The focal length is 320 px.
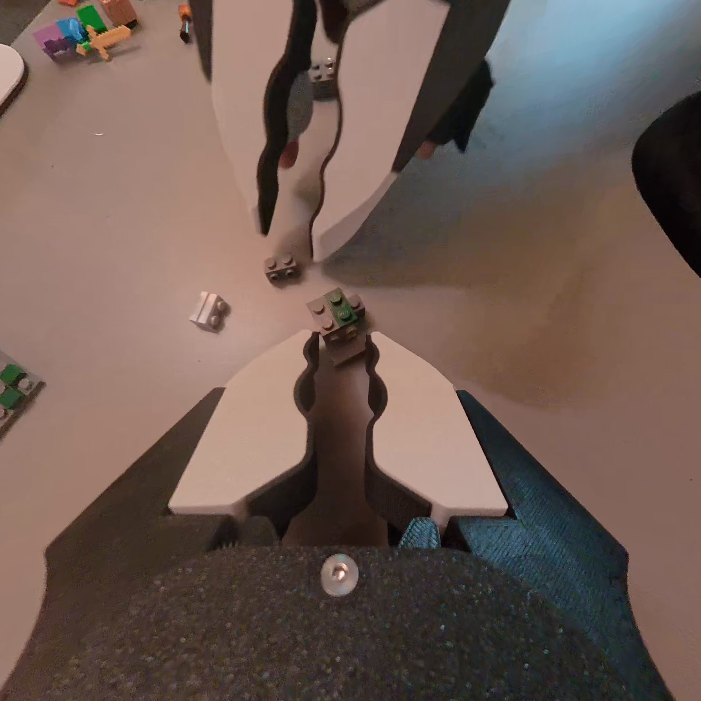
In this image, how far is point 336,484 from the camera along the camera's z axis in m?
0.14

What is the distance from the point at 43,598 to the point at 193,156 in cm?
22.5

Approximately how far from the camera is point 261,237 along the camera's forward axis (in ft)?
0.56

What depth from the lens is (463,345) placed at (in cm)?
15.0

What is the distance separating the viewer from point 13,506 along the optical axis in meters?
0.14

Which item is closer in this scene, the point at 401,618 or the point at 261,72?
the point at 401,618

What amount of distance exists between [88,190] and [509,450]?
0.25m

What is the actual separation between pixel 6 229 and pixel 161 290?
10.4cm

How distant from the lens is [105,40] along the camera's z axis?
0.21 meters

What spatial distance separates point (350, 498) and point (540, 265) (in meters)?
0.14

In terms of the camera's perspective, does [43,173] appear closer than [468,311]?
No

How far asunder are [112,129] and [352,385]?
0.22 meters

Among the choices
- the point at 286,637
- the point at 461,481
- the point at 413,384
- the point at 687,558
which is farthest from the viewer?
the point at 687,558

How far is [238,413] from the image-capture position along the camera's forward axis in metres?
0.08

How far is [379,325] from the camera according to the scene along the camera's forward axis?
0.15 m

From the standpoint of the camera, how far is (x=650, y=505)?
0.13 meters

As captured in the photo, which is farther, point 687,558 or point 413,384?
point 687,558

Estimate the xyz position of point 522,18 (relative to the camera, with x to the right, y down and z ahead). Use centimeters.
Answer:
(11.0, -21.2, 20.9)

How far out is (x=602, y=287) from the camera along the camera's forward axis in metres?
0.16

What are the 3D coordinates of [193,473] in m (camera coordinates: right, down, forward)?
(-0.034, 0.027, 0.067)

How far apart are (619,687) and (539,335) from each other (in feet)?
0.44

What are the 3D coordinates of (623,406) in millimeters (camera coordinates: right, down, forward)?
(120, 25, 140)

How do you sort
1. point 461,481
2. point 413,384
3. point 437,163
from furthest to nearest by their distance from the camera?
point 437,163
point 413,384
point 461,481
